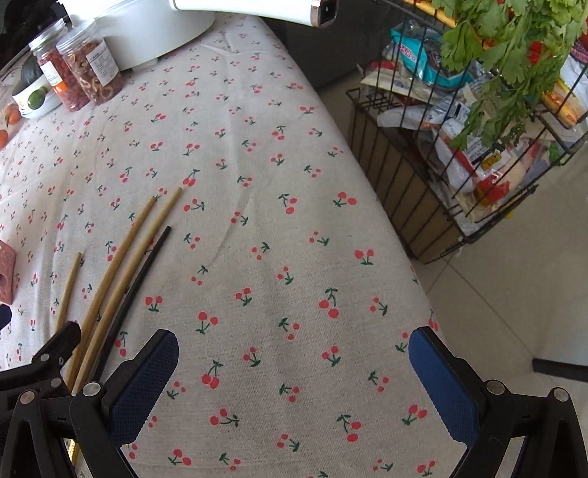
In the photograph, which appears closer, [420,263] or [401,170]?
[401,170]

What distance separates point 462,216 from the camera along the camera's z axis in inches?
12.16

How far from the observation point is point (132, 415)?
0.209ft

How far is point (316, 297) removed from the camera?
171mm

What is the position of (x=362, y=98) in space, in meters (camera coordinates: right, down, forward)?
(0.111, -0.245, 0.390)

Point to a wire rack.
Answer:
(455,156)

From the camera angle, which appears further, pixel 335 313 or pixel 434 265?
pixel 434 265

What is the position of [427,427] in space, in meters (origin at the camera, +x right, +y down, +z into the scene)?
(0.085, 0.115, 0.130)

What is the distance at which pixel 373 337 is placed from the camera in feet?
0.520

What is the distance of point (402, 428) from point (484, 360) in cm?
47.9

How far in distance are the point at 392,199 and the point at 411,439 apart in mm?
383

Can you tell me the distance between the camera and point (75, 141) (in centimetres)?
24.1

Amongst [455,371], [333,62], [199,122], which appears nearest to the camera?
[455,371]

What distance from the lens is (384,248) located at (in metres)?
0.185

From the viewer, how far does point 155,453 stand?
12.6 centimetres

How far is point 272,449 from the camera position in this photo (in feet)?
0.425

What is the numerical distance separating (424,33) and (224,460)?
40.4 centimetres

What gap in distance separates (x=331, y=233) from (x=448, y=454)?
0.181 meters
